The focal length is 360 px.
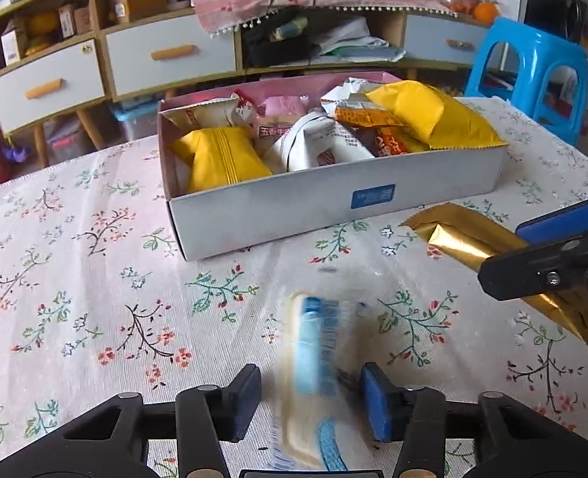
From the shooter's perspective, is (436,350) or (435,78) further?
(435,78)

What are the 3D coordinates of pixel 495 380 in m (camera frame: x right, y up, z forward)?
(0.099, -0.067, 0.148)

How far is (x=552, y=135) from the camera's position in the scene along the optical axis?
1.345 ft

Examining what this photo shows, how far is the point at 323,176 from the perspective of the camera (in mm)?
209

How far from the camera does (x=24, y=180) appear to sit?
0.324 metres

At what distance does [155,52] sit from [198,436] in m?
1.065

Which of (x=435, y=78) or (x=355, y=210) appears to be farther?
(x=435, y=78)

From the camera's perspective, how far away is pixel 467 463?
0.119m

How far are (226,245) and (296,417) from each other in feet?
0.391

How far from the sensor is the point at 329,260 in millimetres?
217

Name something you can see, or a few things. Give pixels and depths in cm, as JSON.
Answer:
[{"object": "worktop", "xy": [44, 289], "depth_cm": 20.9}, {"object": "blue stool", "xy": [535, 70], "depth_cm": 81.2}, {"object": "snack box", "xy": [337, 202], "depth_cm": 22.5}]

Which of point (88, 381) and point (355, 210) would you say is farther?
point (355, 210)

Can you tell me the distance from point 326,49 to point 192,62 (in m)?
0.408

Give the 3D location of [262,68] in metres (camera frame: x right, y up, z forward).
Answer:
(-0.098, 0.518, 1.014)

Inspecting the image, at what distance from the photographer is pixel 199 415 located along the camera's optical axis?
0.265ft

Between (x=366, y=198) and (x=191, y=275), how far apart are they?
0.394 ft

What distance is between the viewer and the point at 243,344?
176mm

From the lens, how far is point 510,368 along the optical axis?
152mm
